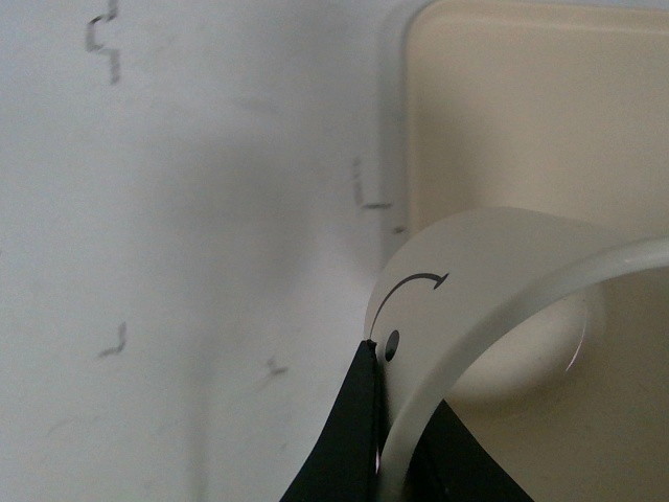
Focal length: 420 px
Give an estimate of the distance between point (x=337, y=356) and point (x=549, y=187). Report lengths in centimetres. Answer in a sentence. Taking depth into account, point (x=337, y=356) and point (x=549, y=187) are 16.1 centimetres apart.
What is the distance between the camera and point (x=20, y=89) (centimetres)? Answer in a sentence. The estimated depth of point (x=20, y=89) from the camera is 22.5 centimetres.
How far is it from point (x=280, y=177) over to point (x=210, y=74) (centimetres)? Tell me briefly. Straight-line distance, point (x=280, y=177) to point (x=210, y=74): 7.1 centimetres.
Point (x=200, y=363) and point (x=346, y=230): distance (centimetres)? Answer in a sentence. In the real scene, point (x=200, y=363) and point (x=346, y=230) are separated by 10.7 centimetres, point to point.
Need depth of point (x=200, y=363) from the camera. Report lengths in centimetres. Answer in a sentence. Point (x=200, y=363) is at a depth of 22.2 centimetres.
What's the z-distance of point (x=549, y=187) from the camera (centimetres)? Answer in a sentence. The picture puts point (x=549, y=187) at a depth of 25.0 centimetres.
